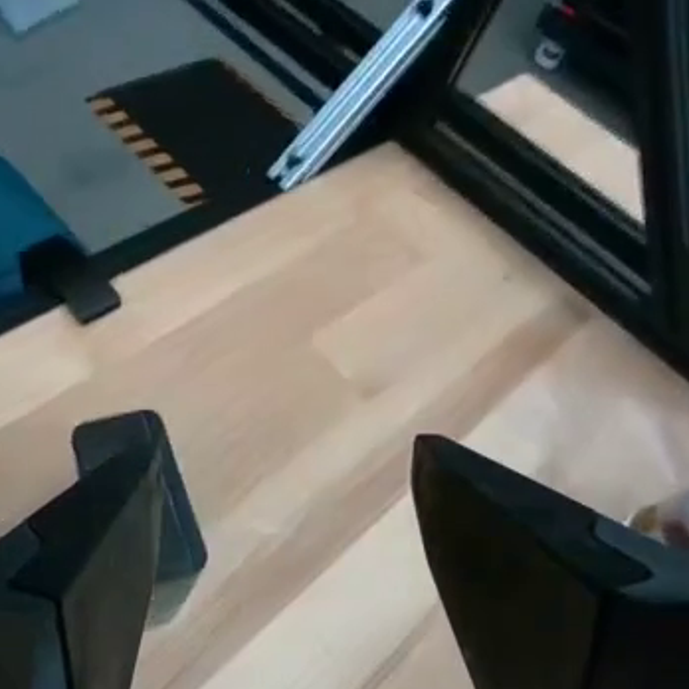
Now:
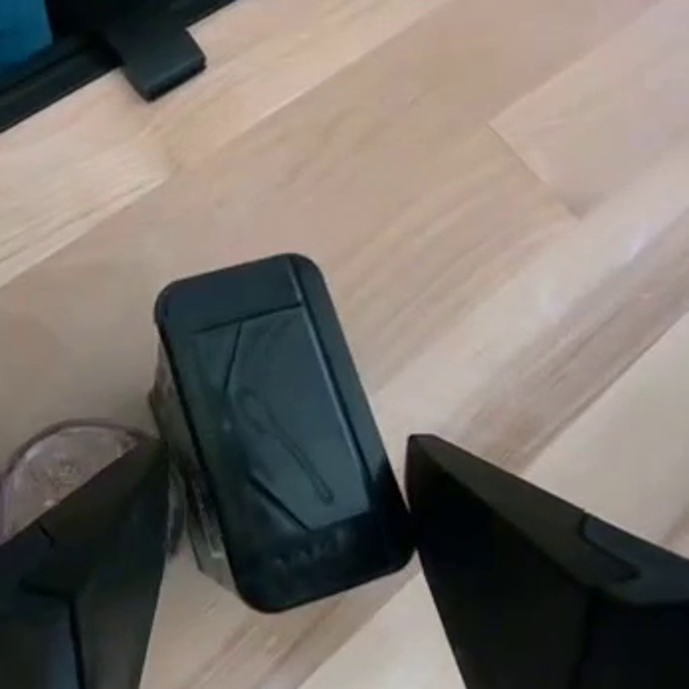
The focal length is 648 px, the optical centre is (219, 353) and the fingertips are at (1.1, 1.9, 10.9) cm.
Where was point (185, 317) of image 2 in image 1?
[86, 443]
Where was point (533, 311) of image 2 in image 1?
[338, 458]
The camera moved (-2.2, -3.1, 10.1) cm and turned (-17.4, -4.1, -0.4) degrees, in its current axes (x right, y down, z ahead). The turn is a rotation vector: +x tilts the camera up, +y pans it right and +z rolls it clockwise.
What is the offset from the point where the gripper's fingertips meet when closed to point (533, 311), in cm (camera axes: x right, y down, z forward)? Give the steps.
Match in image 1: (338, 458)
Lens distortion: small
With the camera's turn undone = (338, 458) rotated by (17.4, 4.1, 0.4) degrees = (387, 261)
Disparity in x = 387 - 533 = -146 px
Pixels from centre = 387 - 219 = 168 px
Depth = (focal length * move right - pixels from centre * move ahead) / disparity = (648 * (-2.2) - 168 * 10.1) / (-146) = (-1425.6 - 1696.8) / (-146) = -3122.4 / (-146) = 21.4 cm
Right of the camera = (x - centre x) * depth / focal length = (533 - 219) * 21.4 / 648 = 10.4 cm
Down from the camera = (y - centre y) * depth / focal length = (311 - 353) * 21.4 / 648 = -1.4 cm
From the fingertips = (right, down, depth) - fingertips = (10.4, -1.4, 21.4) - (1.1, 1.9, 10.9) = (9.3, -3.3, 10.5) cm
If I closed now, would that point be between the fingertips? no
